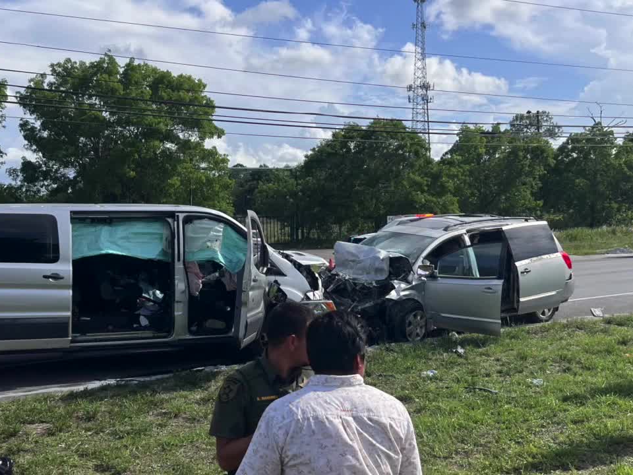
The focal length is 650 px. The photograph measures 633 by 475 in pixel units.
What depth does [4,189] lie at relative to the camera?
31.4 meters

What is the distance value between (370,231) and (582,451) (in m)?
31.6

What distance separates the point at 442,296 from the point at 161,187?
24.8 metres

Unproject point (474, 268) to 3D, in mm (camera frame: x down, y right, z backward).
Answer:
(465, 2344, -9735)

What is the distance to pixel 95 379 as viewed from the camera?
767 cm

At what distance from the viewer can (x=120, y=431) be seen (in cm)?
558

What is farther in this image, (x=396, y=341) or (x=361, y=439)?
(x=396, y=341)

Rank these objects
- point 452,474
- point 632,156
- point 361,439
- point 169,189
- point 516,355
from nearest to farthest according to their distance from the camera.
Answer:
point 361,439, point 452,474, point 516,355, point 169,189, point 632,156

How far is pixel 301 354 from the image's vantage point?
9.29ft

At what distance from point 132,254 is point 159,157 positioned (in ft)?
80.1

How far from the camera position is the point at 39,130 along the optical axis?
31.3 m

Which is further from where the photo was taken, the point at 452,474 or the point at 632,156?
the point at 632,156

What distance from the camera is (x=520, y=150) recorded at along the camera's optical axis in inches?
1716

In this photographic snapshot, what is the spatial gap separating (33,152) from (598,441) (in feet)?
104

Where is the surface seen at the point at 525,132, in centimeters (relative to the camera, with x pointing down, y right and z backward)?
(-825, 1635, -5146)

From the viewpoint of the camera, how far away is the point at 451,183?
3890cm

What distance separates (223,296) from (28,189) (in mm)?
27531

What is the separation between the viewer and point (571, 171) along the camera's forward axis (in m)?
48.9

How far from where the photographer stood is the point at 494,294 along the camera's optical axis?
9011 mm

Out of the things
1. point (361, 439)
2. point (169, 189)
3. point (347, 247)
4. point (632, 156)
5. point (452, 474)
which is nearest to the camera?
point (361, 439)

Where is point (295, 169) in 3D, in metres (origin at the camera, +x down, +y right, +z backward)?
(-4.39, -1.35, -42.23)

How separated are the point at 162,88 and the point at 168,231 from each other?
85.5ft

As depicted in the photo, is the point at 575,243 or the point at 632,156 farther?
the point at 632,156
